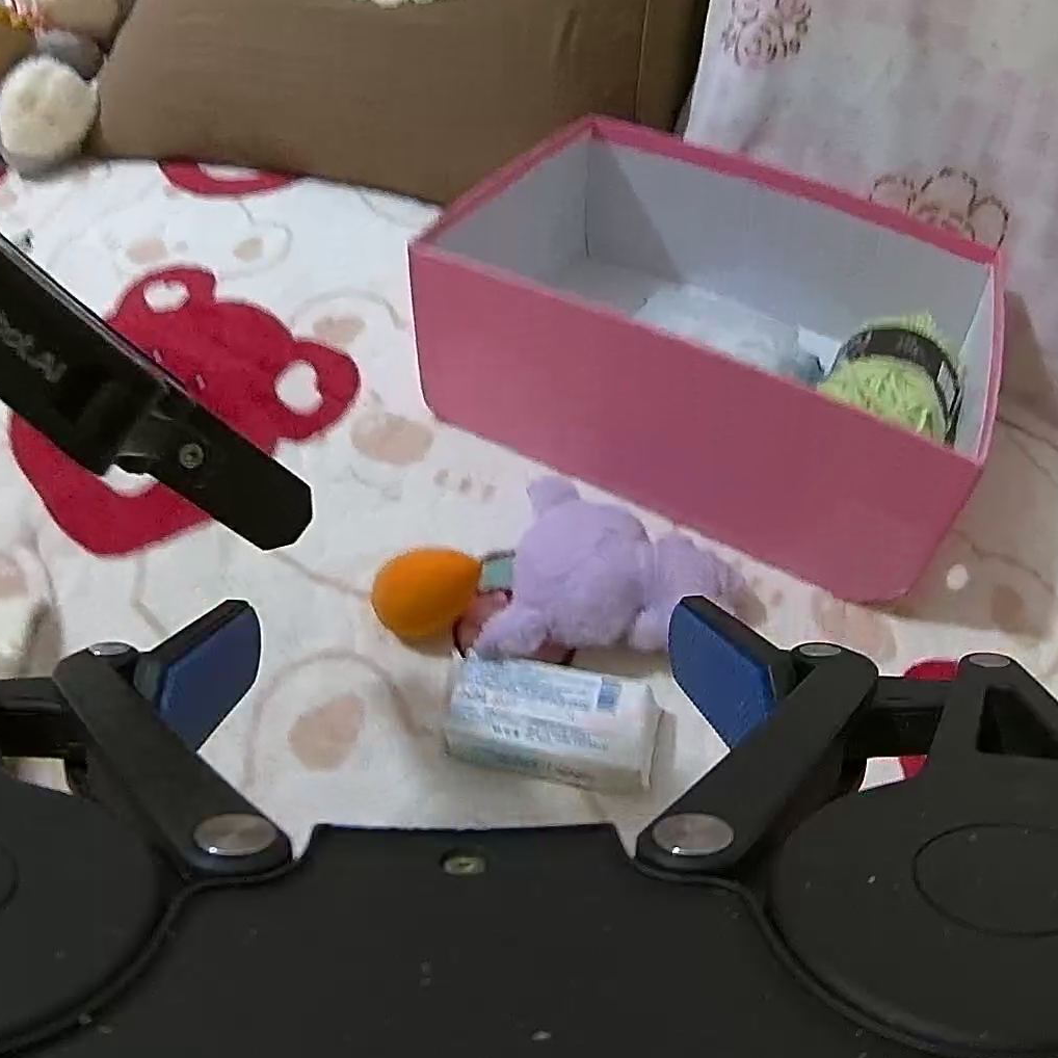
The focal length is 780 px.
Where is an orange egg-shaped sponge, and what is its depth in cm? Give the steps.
Location: (427, 590)
Opposite edges: (389, 632), (456, 550)
Apparent span = √((456 − 389)² + (632 − 550)²) = 106 px
Real span ≈ 4.4 cm
Distance = focal length × real span ÷ apparent span = 780 × 4.4 ÷ 106 = 32.4 cm
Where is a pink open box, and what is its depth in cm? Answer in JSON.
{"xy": [677, 434], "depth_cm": 32.9}
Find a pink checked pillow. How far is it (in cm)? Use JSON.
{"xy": [988, 29], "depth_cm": 31.2}
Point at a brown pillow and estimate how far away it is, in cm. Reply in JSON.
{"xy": [406, 29], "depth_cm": 51.3}
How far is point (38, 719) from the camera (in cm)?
7.9
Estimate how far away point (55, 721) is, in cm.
7.9
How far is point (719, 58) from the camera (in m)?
0.430
